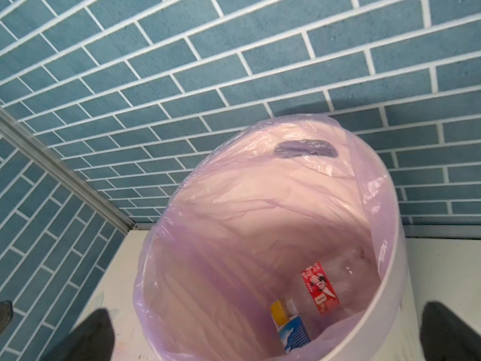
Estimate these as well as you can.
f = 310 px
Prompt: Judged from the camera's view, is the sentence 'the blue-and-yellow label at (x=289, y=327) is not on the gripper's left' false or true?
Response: true

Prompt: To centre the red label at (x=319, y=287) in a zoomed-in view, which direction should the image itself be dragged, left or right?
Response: left

